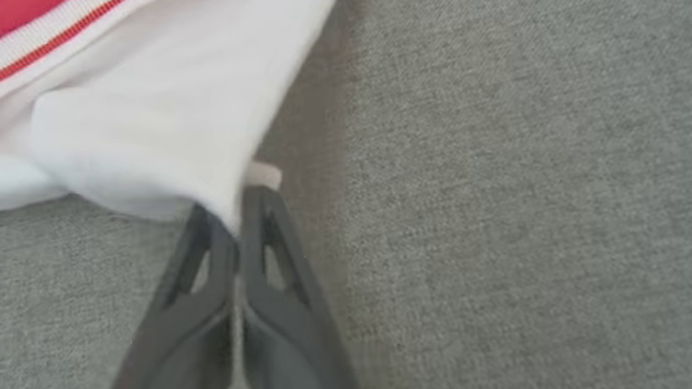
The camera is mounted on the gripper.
depth difference (the surface at (x=277, y=138) farther than the surface at (x=496, y=245)) (cm) = 2.6
camera range to the surface at (x=380, y=321) (cm) = 12.6
the surface at (x=80, y=91) depth (from camera) (cm) = 15.3
Euclidean distance the garment at (x=152, y=115) to the surface at (x=277, y=138) (cm) = 3.0
the garment at (x=152, y=115) or the surface at (x=540, y=300) in front = surface at (x=540, y=300)
